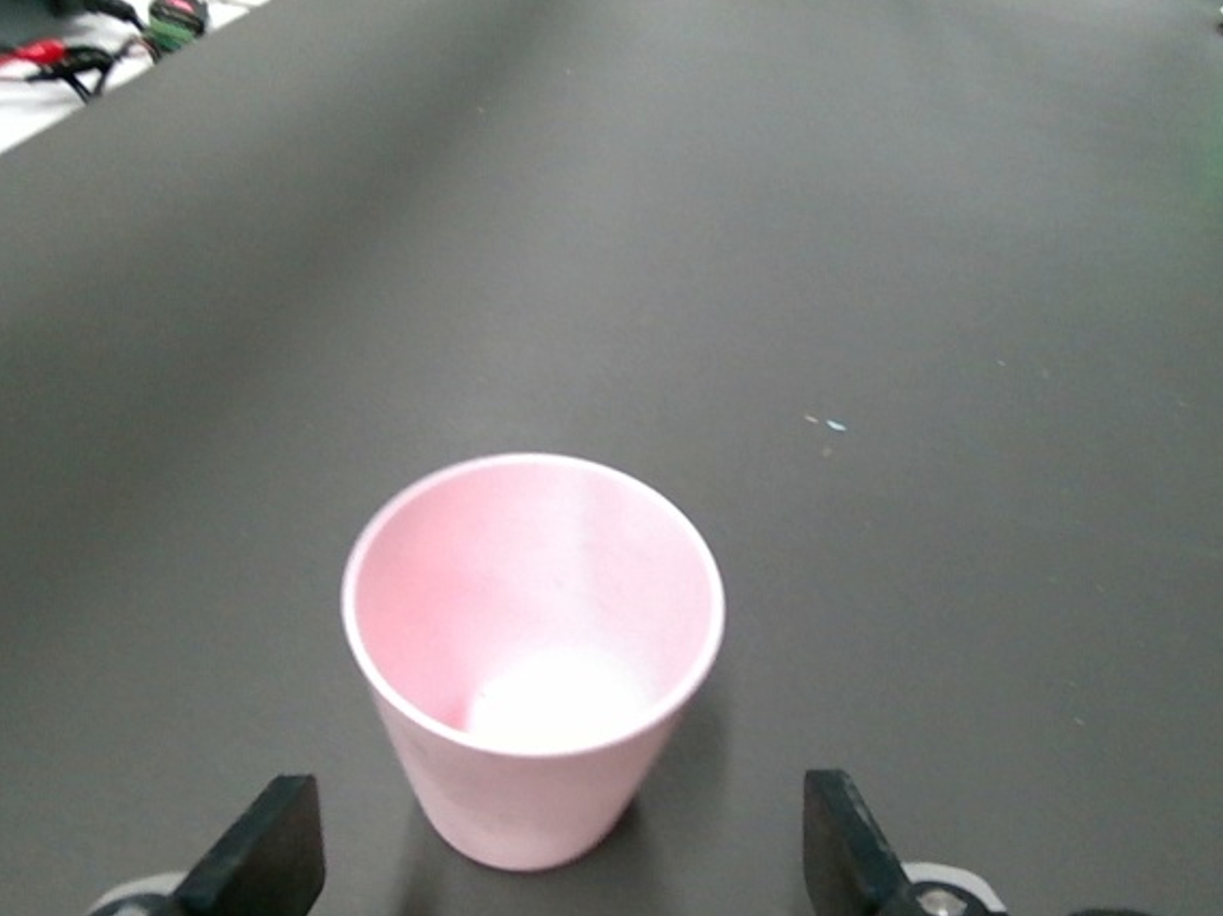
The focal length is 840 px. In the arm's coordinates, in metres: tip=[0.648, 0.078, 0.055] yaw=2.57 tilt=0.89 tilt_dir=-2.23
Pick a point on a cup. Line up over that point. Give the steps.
Cup: pixel (534, 596)
Spot straight below the gripper: (567, 829)
Error right in the picture ≈ -0.010 m
Error up in the picture ≈ 0.066 m
Picture right, in the arm's axes = (cos(yaw), sin(yaw)) = (cos(2.57), sin(2.57)) = (-0.841, 0.541)
Picture up, in the arm's axes = (-sin(yaw), cos(yaw)) = (-0.541, -0.841)
Move = error right × picture right + error up × picture up = -0.010 × (-0.841, 0.541) + 0.066 × (-0.541, -0.841) = (-0.027, -0.061) m
New position = tip + move = (0.648, 0.078) + (-0.027, -0.061) = (0.621, 0.017) m
Distance to move = √((-0.027)² + (-0.061)²) = 0.067 m
Lined up before moving (within 0.02 m)? 0.067 ≥ 0.02, so no
